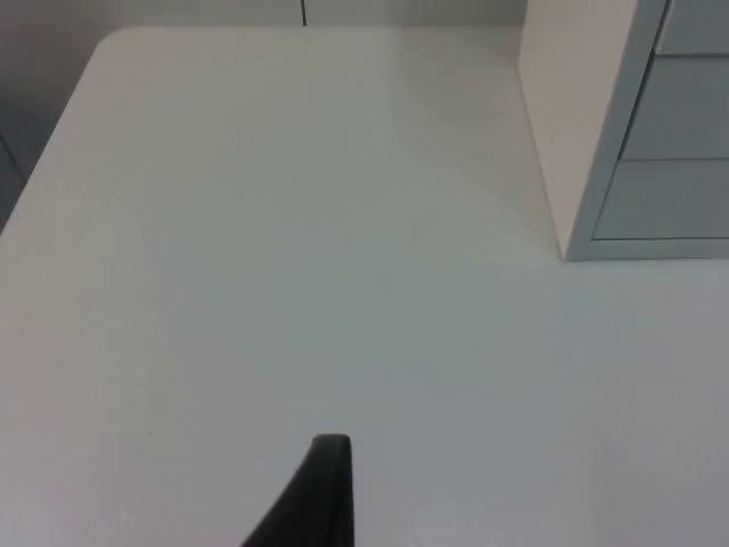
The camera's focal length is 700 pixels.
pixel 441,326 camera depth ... 48.4 cm.
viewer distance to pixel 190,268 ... 52.3 cm.
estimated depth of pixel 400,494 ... 40.5 cm.
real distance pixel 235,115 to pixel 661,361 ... 42.0 cm.
